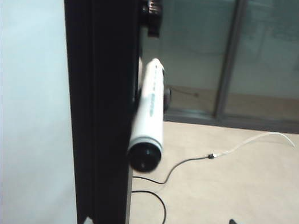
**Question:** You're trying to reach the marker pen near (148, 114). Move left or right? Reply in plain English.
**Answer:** From the hand's current position, the marker pen near (148, 114) is to the left.

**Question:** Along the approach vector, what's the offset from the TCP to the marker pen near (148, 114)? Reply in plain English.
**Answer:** In the pointing direction, the distance still to close between the jaws and the marker pen near (148, 114) is 0.053 m.

